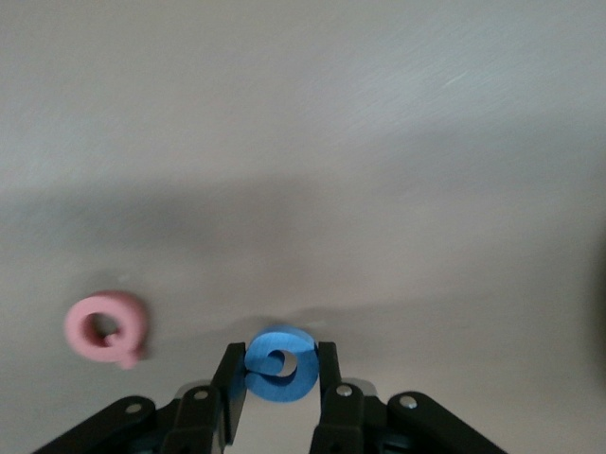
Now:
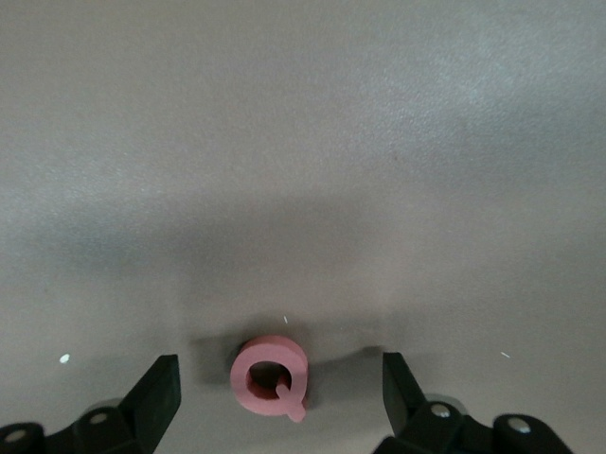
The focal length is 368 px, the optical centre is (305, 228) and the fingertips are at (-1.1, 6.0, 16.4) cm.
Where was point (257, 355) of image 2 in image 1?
[92, 305]
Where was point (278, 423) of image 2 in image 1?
[106, 369]
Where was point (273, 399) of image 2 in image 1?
[105, 347]
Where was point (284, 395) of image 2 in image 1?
[114, 345]
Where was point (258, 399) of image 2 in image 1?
[92, 345]
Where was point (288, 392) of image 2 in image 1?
[118, 343]
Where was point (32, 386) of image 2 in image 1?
out of view
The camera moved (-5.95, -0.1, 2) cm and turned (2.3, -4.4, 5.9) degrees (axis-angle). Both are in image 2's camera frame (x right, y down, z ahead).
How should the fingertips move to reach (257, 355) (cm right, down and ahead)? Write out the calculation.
Same point in image 1: (92, 305)
Lens distortion: small
With the camera's turn undone = (92, 305) rotated by (-2.3, 4.4, -5.9) degrees = (136, 337)
Disparity in x = 136 - 257 = -121 px
Pixels from centre = 136 - 305 = -169 px
Depth = (focal length * move right - pixels from centre * move ahead) / disparity = (368 * (-5.95) - (-169) * 2) / (-121) = (-2189.6 - (-338)) / (-121) = -1851.6 / (-121) = 15.3 cm
Right of the camera = (x - centre x) * depth / focal length = (257 - 305) * 15.3 / 368 = -2.0 cm
Down from the camera = (y - centre y) * depth / focal length = (355 - 228) * 15.3 / 368 = 5.3 cm
Offset = (right, down, depth) - fingertips = (-2.0, 5.3, 15.3) - (-1.1, 6.0, 16.4) = (-0.9, -0.7, -1.1) cm
Between the fingers? yes
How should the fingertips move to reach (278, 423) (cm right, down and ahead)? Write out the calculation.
Same point in image 1: (106, 369)
Lens distortion: small
With the camera's turn undone = (106, 369) rotated by (-2.3, 4.4, -5.9) degrees = (154, 399)
Disparity in x = 154 - 278 = -124 px
Pixels from centre = 154 - 305 = -151 px
Depth = (focal length * move right - pixels from centre * move ahead) / disparity = (368 * (-5.95) - (-151) * 2) / (-124) = (-2189.6 - (-302)) / (-124) = -1887.6 / (-124) = 15.2 cm
Right of the camera = (x - centre x) * depth / focal length = (278 - 305) * 15.2 / 368 = -1.1 cm
Down from the camera = (y - centre y) * depth / focal length = (423 - 228) * 15.2 / 368 = 8.1 cm
Offset = (right, down, depth) - fingertips = (-1.1, 8.1, 15.2) - (-1.1, 6.0, 16.4) = (0.0, 2.1, -1.2) cm
Between the fingers? no
